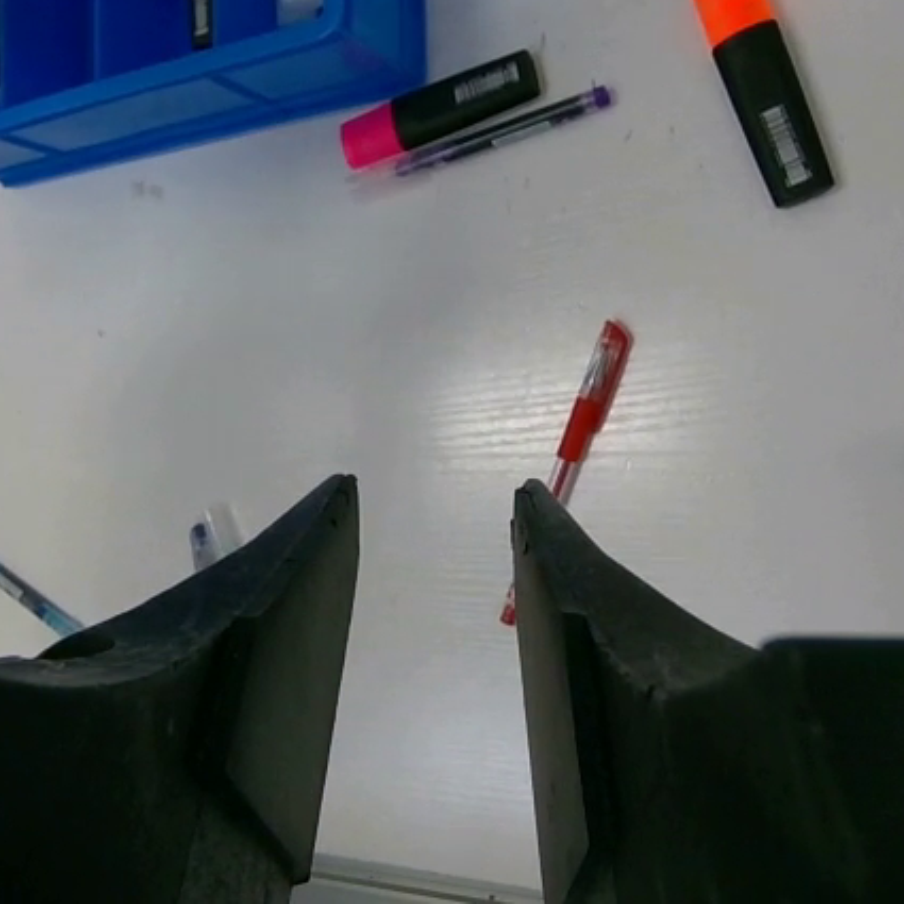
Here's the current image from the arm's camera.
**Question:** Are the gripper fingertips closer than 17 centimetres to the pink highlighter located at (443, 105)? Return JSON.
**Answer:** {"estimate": false}

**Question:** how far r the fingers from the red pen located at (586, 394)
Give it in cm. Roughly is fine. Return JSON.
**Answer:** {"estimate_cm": 23}

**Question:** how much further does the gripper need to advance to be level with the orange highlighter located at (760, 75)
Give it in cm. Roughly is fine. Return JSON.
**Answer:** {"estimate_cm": 23}

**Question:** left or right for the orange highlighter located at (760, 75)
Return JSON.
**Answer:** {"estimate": "right"}

